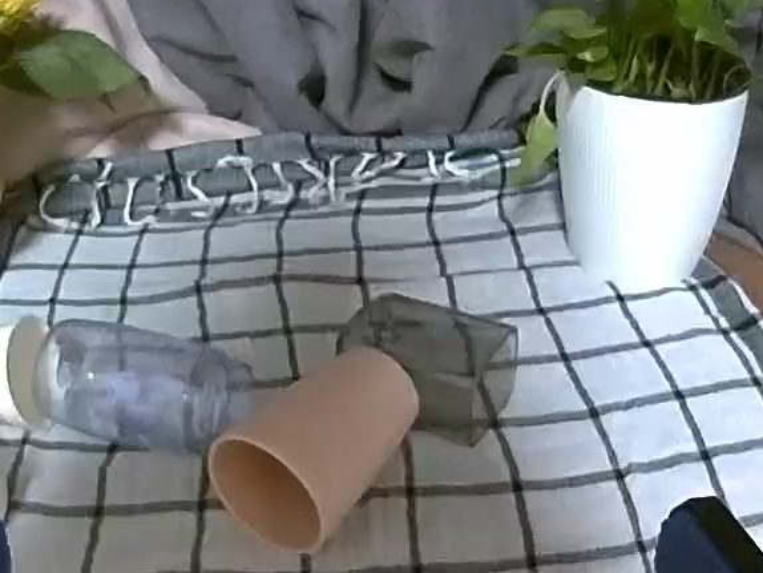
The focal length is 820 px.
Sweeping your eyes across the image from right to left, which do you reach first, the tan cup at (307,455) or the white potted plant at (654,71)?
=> the white potted plant
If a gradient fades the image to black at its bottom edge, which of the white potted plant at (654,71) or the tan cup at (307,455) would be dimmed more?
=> the tan cup
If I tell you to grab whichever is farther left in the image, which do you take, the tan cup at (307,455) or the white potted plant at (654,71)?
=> the tan cup
